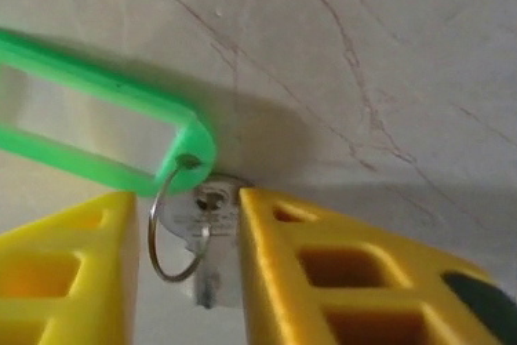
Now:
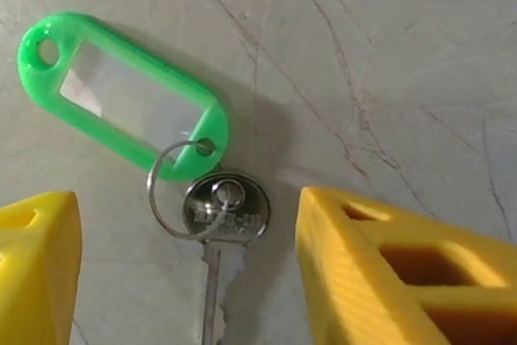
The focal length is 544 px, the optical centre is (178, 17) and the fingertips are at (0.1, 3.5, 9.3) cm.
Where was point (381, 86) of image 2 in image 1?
[402, 84]
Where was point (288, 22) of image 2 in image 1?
[279, 20]
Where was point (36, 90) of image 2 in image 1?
out of view
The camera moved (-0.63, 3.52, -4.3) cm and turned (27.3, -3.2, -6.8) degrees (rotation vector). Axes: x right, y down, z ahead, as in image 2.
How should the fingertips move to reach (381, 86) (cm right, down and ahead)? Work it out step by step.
In image 1: (402, 84)
Lens distortion: small
With the camera's turn undone = (402, 84) rotated by (-27.3, 3.2, 6.8) degrees = (463, 433)
Disparity in y = 433 - 86 = 347 px
Pixels from centre = 433 - 17 = 416 px
Depth = (focal length * move down - pixels from centre * move ahead) / disparity = (544 * 3.52 - 416 * (-4.3)) / 347 = (1914.88 - (-1788.8)) / 347 = 3703.68 / 347 = 10.7 cm
Right of the camera = (x - centre x) * depth / focal length = (381 - 178) * 10.7 / 544 = 4.0 cm
Down from the camera = (y - centre y) * depth / focal length = (86 - 17) * 10.7 / 544 = 1.4 cm
From the fingertips = (right, down, depth) - fingertips = (4.0, 1.4, 10.7) - (0.1, 3.5, 9.3) = (3.9, -2.1, 1.4) cm
Between the fingers? no
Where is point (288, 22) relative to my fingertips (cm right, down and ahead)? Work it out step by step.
In image 1: (279, 20)
Lens distortion: small
With the camera's turn undone = (279, 20) rotated by (-27.3, 3.2, 6.8) degrees = (309, 320)
Disparity in y = 320 - 22 = 298 px
Pixels from centre = 320 - 17 = 303 px
Depth = (focal length * move down - pixels from centre * move ahead) / disparity = (544 * 3.52 - 303 * (-4.3)) / 298 = (1914.88 - (-1302.9)) / 298 = 3217.78 / 298 = 10.8 cm
Right of the camera = (x - centre x) * depth / focal length = (288 - 178) * 10.8 / 544 = 2.2 cm
Down from the camera = (y - centre y) * depth / focal length = (22 - 17) * 10.8 / 544 = 0.1 cm
From the fingertips = (right, down, depth) - fingertips = (2.2, 0.1, 10.8) - (0.1, 3.5, 9.3) = (2.1, -3.4, 1.5) cm
Between the fingers? no
